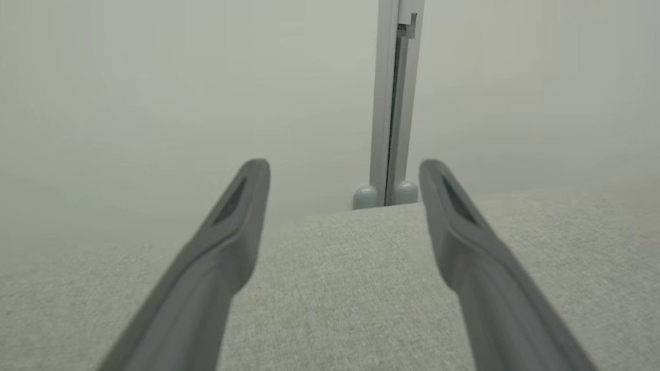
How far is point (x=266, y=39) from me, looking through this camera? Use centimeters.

49.7 cm.

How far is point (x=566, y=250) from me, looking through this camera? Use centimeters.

25.1 cm.

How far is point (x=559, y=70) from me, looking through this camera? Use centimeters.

60.9 cm.

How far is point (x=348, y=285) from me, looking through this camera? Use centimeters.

23.0 cm.

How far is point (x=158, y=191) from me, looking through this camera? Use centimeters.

55.8 cm.

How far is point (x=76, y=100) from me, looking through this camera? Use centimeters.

48.6 cm.

